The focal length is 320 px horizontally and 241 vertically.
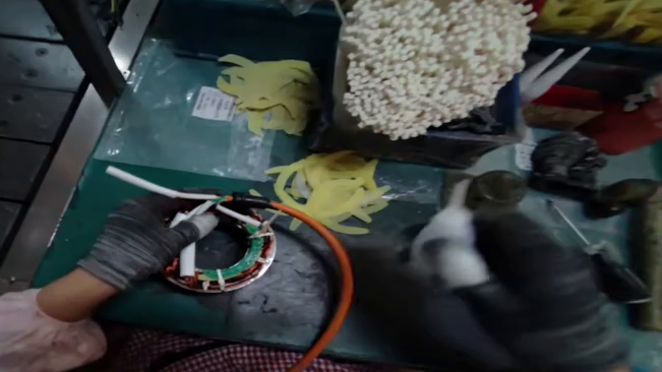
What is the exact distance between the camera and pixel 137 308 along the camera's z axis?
0.838 ft

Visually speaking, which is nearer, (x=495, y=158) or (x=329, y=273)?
(x=329, y=273)

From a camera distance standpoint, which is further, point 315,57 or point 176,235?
point 315,57

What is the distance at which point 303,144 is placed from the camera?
1.379ft

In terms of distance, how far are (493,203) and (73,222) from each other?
459mm

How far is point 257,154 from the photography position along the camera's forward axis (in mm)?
389

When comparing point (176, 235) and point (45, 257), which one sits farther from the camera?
point (45, 257)

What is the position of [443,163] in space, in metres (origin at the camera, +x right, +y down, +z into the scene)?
(0.120, -0.029, 0.449)

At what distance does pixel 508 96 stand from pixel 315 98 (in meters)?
0.20

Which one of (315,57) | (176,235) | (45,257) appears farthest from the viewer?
(315,57)

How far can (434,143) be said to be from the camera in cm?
41.6

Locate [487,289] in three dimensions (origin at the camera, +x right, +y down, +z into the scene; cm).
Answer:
(9.0, 8.3, 21.5)

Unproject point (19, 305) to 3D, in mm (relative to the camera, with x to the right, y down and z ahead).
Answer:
(-217, 106, 157)

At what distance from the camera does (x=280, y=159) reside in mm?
396

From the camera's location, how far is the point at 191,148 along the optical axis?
1.206 feet

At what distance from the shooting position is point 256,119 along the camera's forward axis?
419 millimetres

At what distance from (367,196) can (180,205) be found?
0.710ft

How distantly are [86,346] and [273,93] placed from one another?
16.29 inches

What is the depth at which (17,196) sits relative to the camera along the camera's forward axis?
0.28 meters

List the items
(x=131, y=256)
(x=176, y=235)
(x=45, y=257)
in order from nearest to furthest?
(x=131, y=256)
(x=176, y=235)
(x=45, y=257)

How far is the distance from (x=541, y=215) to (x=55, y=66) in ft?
2.09

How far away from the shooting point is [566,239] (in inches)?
17.48

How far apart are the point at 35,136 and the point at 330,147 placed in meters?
0.35
